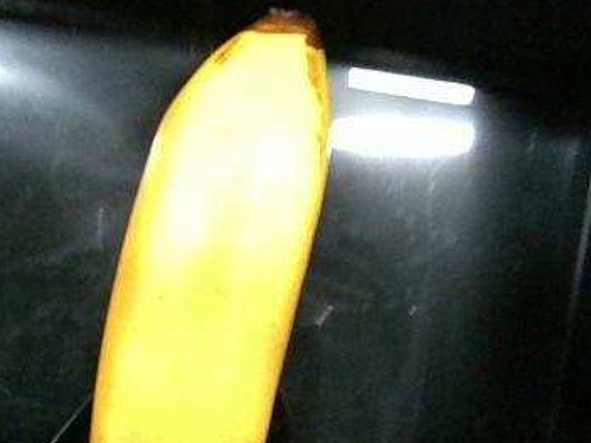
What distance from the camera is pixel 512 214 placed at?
176 mm

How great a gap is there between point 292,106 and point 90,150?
66mm

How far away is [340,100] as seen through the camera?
16.6 centimetres

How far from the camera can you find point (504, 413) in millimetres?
179

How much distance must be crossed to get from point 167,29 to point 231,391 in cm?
8.8

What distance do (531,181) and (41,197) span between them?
0.411 feet

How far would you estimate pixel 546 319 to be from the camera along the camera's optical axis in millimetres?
179

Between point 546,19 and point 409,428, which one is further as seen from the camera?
point 409,428

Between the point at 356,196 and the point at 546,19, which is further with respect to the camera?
the point at 356,196

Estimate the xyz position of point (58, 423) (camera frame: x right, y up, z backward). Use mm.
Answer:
(-60, -51, -160)

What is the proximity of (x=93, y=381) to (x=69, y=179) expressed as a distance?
0.051m

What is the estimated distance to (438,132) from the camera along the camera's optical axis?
0.171 metres

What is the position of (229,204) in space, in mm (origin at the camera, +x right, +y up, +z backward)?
(-12, 3, -114)

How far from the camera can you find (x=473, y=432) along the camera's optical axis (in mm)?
177

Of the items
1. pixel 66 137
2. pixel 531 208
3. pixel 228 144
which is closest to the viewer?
pixel 228 144

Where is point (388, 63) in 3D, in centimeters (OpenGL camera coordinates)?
(2.3, 4.0, -16.5)

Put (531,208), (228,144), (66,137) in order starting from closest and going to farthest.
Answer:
(228,144) < (66,137) < (531,208)

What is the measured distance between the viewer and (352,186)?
0.168m

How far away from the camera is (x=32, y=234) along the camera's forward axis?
0.156 metres

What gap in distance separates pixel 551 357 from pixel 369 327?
49 mm

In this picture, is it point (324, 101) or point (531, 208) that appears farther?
point (531, 208)

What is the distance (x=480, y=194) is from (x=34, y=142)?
11.4cm

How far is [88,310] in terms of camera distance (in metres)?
0.160
